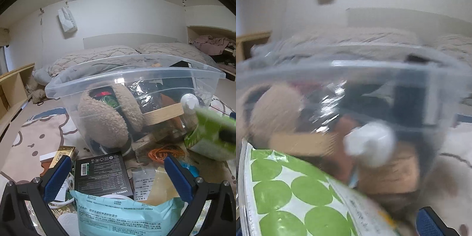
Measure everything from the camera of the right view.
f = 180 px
Tell me the distance from the viewpoint to point 440,36.
Answer: 33.7 in.
farther from camera: point 325,27 than point 236,206? Return a boolean.
Answer: True
How far is point 330,123 from me, looking through this camera?
Answer: 7.4 in.
I want the one farther from the camera, point 276,57 or point 422,55.
Answer: Point 276,57.
What's the distance to point 354,48 from the camera position?
Answer: 14.0 in.
